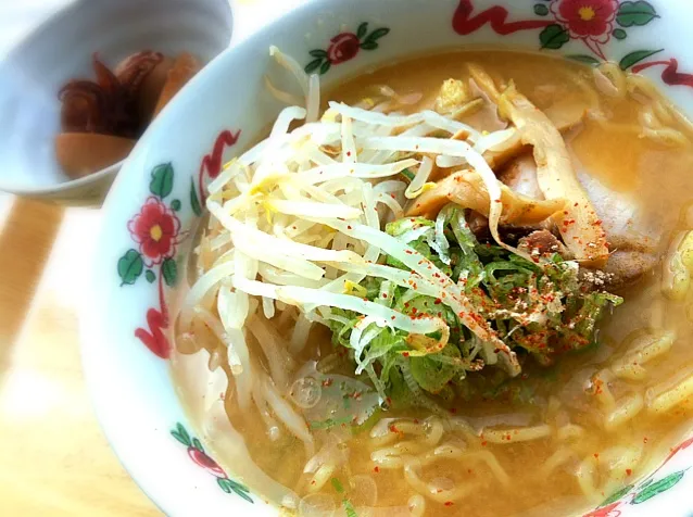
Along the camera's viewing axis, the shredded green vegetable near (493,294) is 11 in out.
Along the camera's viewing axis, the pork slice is 12 in out.
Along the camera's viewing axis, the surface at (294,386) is 12 in out.
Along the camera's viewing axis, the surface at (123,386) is 11 in out.
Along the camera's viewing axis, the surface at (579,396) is 12 in out.
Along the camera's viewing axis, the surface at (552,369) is 12 in out.
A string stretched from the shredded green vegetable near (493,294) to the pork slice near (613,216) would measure 2 in.
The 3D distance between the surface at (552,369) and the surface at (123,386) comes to 5 in.
